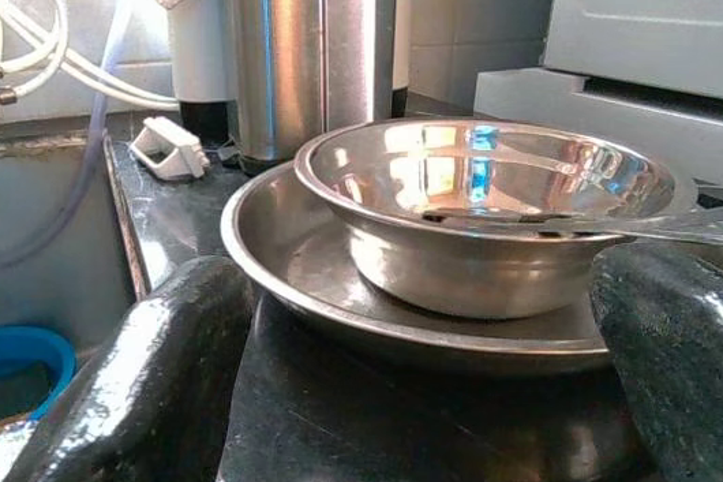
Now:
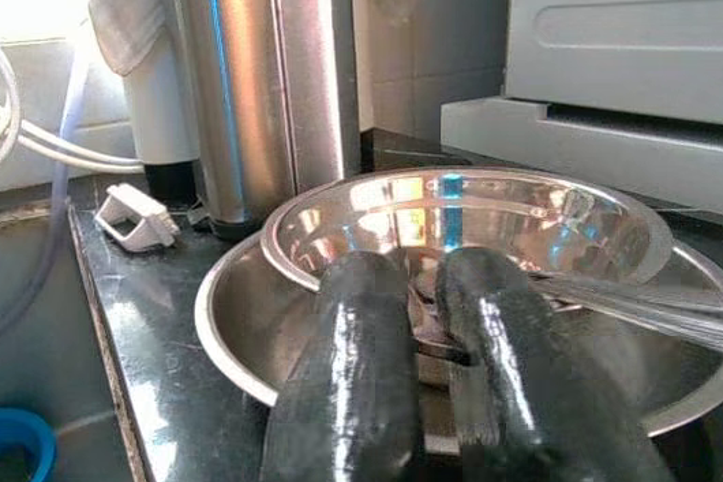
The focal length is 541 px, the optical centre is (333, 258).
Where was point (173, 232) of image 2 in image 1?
[204, 165]
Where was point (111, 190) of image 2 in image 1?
[147, 121]
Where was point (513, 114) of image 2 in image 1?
[549, 85]
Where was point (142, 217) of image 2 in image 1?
[175, 147]
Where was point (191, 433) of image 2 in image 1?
hidden
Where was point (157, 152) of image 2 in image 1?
[194, 89]
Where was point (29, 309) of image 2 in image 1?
[60, 234]
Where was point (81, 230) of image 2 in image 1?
[115, 157]
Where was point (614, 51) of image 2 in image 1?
[658, 24]
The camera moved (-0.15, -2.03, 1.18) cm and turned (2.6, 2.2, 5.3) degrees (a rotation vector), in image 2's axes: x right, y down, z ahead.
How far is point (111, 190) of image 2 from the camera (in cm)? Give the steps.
In image 1: (147, 121)
Lens distortion: small
Corrected for the turn = (147, 121) rotated by (-2.6, -2.2, -5.3) degrees = (115, 164)
Parallax in y = 164 - 190 = -26 px
Pixels from centre = 164 - 258 = -94 px
Depth = (focal length × move down - pixels from centre × move ahead) / parallax = (541 × (-2.03) - (-94) × 1.18) / (-26) = (-1098.23 - (-110.92)) / (-26) = -987.31 / (-26) = 38.0 cm
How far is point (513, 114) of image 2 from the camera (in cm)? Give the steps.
In image 1: (549, 85)
Lens distortion: small
Corrected for the turn = (549, 85) rotated by (-2.6, -2.2, -5.3) degrees = (507, 96)
Parallax in y = 96 - 114 = -18 px
Pixels from centre = 96 - 258 = -162 px
Depth = (focal length × move down - pixels from centre × move ahead) / parallax = (541 × (-2.03) - (-162) × 1.18) / (-18) = (-1098.23 - (-191.16)) / (-18) = -907.07 / (-18) = 50.4 cm
